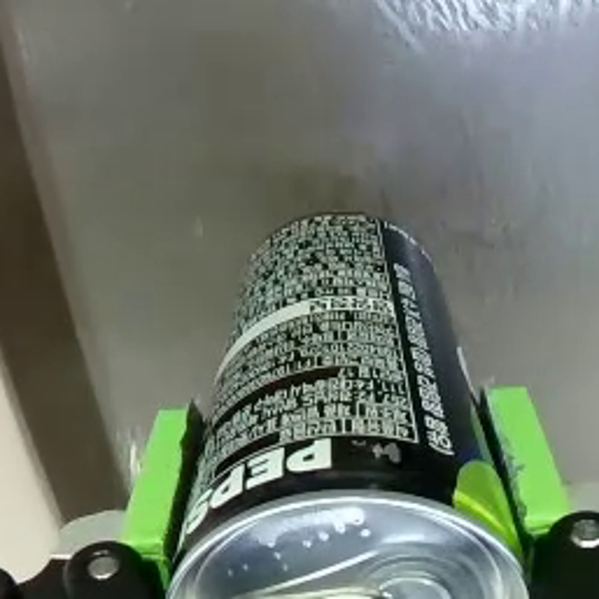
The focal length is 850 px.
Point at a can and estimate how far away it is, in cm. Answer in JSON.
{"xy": [346, 586], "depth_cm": 10.1}
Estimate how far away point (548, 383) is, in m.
0.27
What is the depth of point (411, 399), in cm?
12.3
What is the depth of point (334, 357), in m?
0.14
